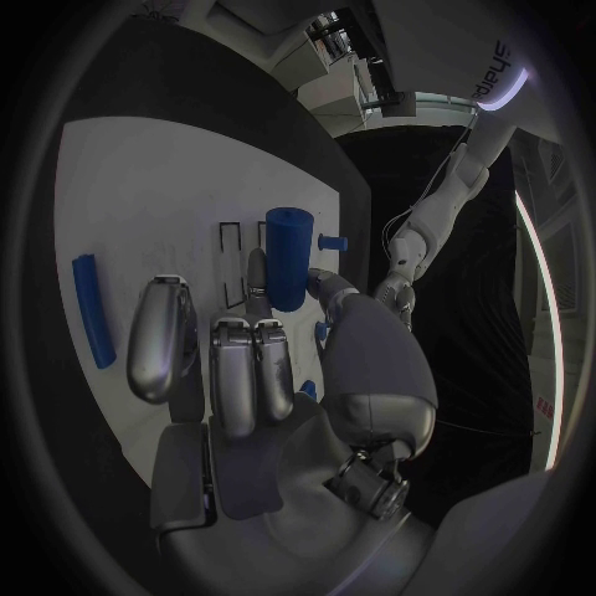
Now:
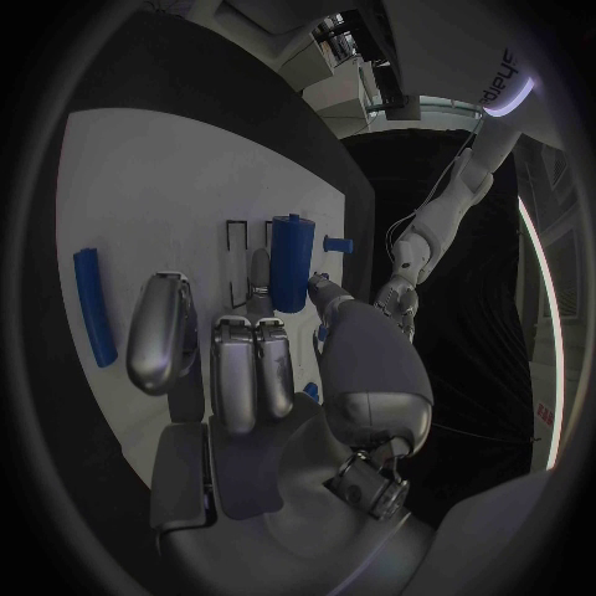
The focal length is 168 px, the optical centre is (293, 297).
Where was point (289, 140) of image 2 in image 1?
[283, 141]
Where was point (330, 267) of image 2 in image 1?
[326, 265]
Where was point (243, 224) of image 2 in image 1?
[236, 225]
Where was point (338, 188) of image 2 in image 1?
[333, 186]
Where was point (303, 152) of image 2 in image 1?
[297, 152]
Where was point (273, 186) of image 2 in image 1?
[267, 187]
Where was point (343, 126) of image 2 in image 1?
[338, 124]
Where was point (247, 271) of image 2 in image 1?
[242, 271]
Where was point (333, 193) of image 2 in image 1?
[328, 191]
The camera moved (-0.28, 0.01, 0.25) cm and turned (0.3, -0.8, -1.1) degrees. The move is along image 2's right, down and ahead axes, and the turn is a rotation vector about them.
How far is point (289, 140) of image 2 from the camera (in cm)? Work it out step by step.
Same point in image 1: (283, 141)
Lens distortion: too large to triangulate
Depth ≈ 16.7 cm
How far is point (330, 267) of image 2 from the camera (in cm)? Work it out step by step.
Same point in image 1: (326, 265)
Lens distortion: too large to triangulate
Depth ≈ 28.2 cm
